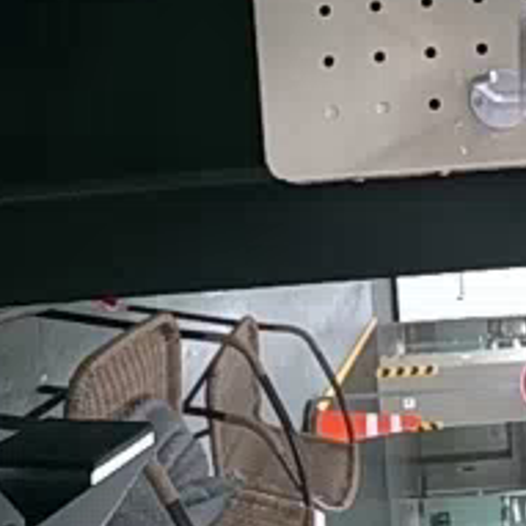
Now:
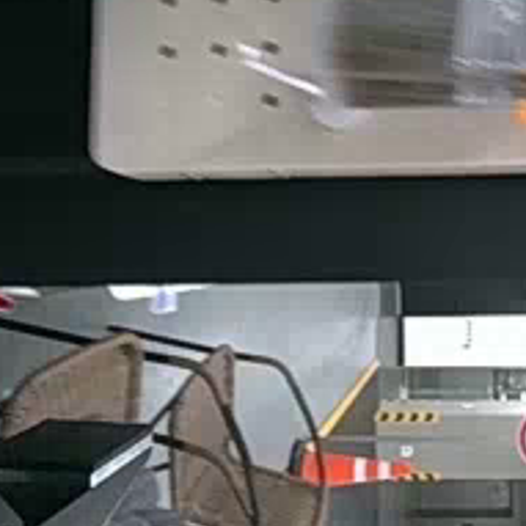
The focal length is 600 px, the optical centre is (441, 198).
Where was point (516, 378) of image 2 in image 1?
[508, 327]
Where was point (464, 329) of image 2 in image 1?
[456, 283]
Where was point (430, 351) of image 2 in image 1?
[424, 305]
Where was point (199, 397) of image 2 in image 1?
[233, 369]
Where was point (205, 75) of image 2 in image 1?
[367, 83]
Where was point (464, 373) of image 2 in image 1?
[457, 325]
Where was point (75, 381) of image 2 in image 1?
[123, 363]
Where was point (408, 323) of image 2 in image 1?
[401, 281]
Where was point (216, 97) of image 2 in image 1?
[379, 103]
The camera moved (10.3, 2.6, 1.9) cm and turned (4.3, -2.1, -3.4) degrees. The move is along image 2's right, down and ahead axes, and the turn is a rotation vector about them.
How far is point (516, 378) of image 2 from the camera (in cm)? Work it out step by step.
In image 1: (508, 327)
Lens distortion: small
With the camera's turn undone = (508, 327) rotated by (-4.3, 2.1, 3.4) degrees = (523, 380)
Parallax in x = 523 - 516 = 7 px, too small to triangulate
Depth: about 626.4 cm
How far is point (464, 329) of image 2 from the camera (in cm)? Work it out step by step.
In image 1: (456, 283)
Lens distortion: small
With the camera's turn undone = (456, 283) rotated by (-4.3, 2.1, 3.4) degrees = (472, 331)
Parallax in x = 472 - 464 = 8 px, too small to triangulate
Depth: about 637.5 cm
